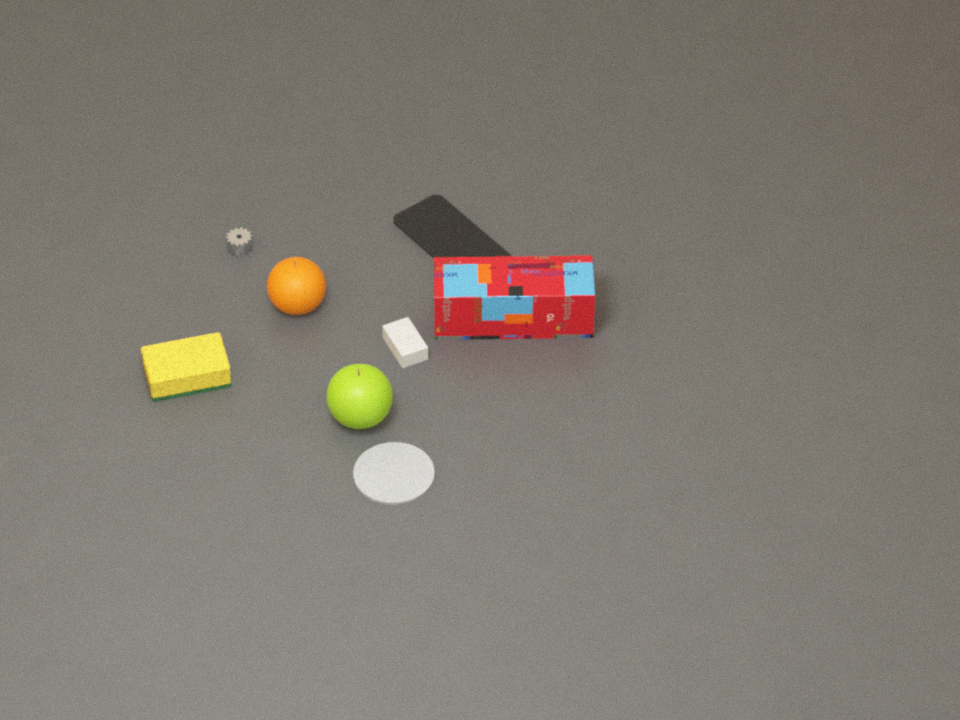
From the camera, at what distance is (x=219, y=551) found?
317.3 cm

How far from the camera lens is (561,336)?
134.27 inches

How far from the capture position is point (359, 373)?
326.5 cm

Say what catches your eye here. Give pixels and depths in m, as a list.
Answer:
- coaster (393, 473): 3.252 m
- box (514, 297): 3.360 m

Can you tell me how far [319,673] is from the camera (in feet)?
10.01

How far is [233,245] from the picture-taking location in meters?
3.50

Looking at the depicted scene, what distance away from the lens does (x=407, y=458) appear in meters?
3.27

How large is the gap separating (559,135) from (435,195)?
0.21 m

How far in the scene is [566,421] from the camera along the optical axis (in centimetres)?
331.6

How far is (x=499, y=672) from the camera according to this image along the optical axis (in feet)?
10.02

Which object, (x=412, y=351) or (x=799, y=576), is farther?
(x=412, y=351)

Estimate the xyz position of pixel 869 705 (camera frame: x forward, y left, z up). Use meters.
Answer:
(3.023, -0.425, -0.377)

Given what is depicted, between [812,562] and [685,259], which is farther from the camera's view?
[685,259]

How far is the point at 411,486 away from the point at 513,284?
0.988 feet

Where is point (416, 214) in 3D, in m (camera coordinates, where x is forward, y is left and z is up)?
(3.557, 0.082, 0.187)

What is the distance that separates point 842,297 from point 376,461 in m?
0.64

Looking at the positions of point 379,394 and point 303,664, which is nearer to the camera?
point 303,664

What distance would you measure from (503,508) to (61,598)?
518mm
